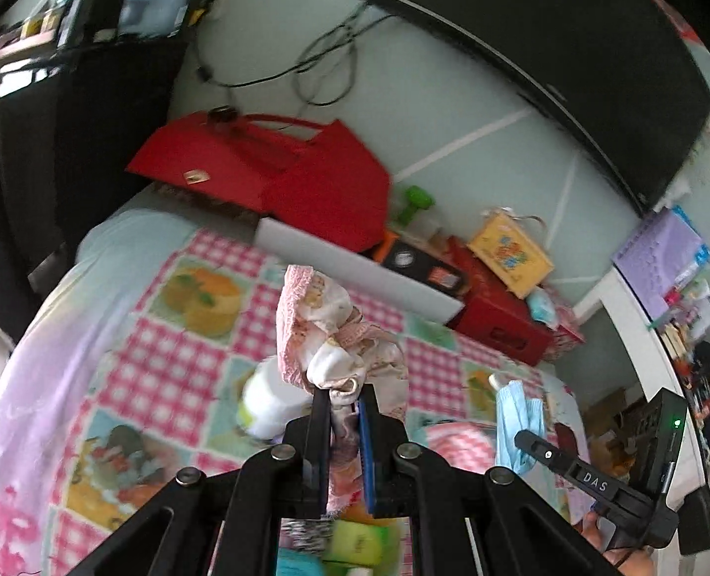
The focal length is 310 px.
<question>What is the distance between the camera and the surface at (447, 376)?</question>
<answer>Roughly 47.4 centimeters</answer>
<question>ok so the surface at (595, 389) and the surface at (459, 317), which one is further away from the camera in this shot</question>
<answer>The surface at (595, 389)</answer>
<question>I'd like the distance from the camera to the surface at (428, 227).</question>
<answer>Roughly 82.0 centimeters</answer>
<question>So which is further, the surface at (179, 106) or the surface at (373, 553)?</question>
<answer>The surface at (179, 106)</answer>
